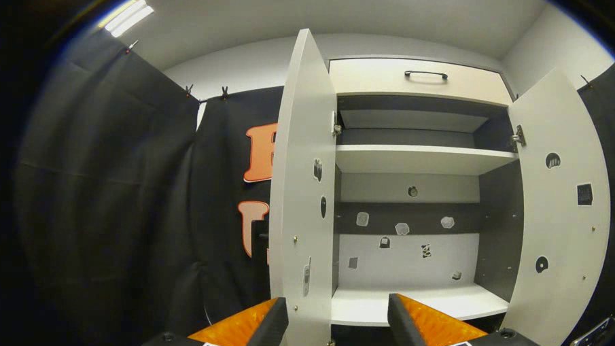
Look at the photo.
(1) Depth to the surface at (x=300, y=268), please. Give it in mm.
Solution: Depth: 240 millimetres.
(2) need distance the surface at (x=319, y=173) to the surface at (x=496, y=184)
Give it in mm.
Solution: ~522 millimetres
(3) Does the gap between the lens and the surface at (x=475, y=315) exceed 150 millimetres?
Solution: Yep.
